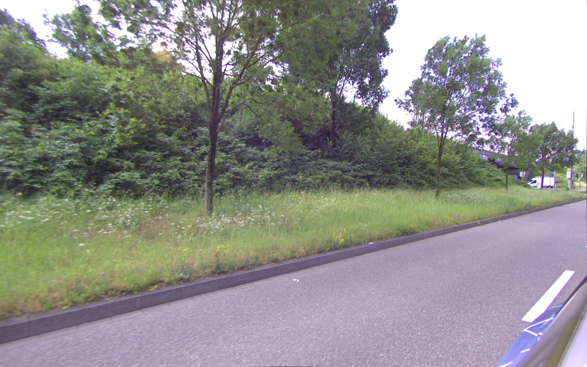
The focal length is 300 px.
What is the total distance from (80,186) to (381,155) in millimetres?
16017

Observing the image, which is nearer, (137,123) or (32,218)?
(32,218)

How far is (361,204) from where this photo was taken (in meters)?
12.3

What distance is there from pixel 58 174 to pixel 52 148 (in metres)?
0.82

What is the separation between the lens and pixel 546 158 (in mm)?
37368

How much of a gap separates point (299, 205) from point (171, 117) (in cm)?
787

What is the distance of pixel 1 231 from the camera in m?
5.71

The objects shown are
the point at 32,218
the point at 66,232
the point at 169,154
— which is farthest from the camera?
the point at 169,154

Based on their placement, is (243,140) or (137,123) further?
(243,140)

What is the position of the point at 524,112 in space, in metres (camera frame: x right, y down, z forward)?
(21.21, -5.88, 27.44)

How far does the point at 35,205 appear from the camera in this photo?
703cm

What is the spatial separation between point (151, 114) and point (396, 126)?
2376 centimetres

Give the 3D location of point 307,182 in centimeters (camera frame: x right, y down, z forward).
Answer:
(86, 10, 1491)

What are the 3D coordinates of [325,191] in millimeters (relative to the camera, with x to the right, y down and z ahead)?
(1754, 553, 14926)

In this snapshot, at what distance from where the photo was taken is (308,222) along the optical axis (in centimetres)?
811

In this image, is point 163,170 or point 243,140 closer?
point 163,170

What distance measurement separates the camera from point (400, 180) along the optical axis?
823 inches

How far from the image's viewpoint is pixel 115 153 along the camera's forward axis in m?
11.3

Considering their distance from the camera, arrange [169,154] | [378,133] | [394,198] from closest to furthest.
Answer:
[169,154] → [394,198] → [378,133]

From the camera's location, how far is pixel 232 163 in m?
12.6

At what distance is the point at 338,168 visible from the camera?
17.7 metres

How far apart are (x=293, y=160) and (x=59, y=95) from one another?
407 inches

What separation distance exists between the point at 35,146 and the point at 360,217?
9733mm
